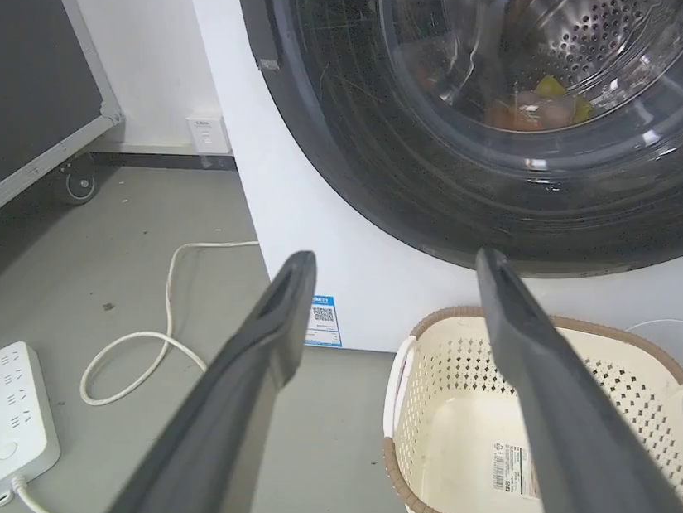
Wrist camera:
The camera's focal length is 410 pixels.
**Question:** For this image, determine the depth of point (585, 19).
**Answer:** It's about 30.1 cm away.

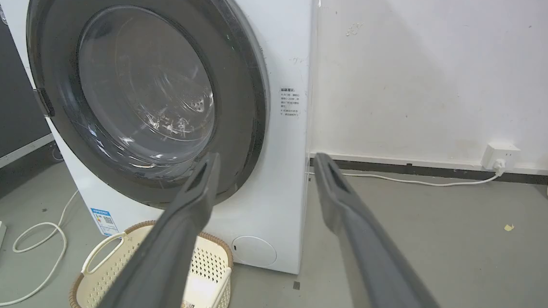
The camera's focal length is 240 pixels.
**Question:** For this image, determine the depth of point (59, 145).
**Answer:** It's about 54.7 cm away.

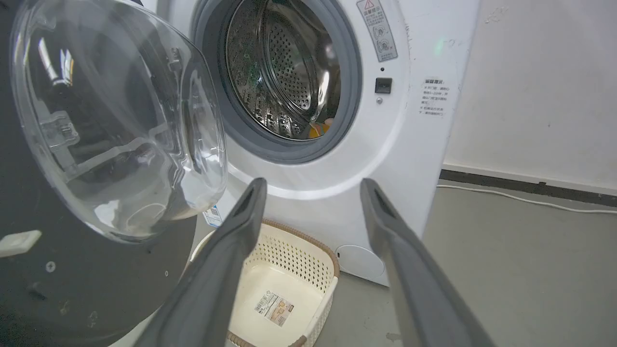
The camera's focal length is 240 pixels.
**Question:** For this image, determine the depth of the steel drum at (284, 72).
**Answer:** It's about 80.1 cm away.

